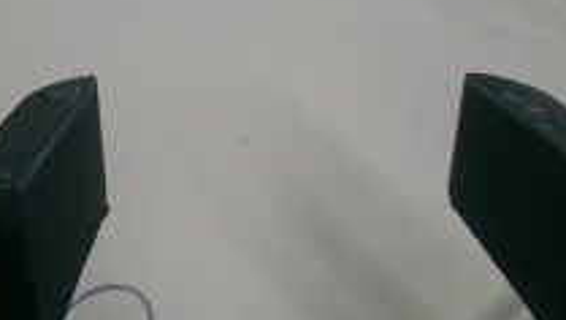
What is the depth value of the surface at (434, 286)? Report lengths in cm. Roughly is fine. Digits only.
15
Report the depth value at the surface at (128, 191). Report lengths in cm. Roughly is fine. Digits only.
18
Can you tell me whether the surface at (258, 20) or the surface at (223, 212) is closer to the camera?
surface at (223, 212)
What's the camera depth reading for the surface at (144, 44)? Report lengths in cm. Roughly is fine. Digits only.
20
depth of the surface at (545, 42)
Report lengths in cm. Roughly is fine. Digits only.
18
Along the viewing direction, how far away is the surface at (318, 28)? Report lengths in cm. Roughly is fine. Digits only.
19
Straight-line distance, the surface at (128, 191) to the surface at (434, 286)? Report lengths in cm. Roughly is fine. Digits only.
9
